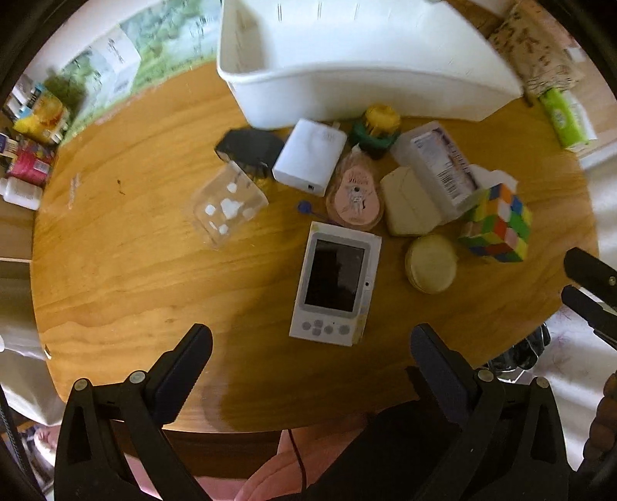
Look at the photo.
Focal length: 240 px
Q: Checking: how far is the spot at (365, 370) from my camera right now?
A: 21.7 centimetres
Q: Checking: how far is the spot at (355, 78) from my camera right now?
A: 16.6 centimetres
Q: Checking: how far is the spot at (423, 226) from my camera right now?
A: 20.8 centimetres
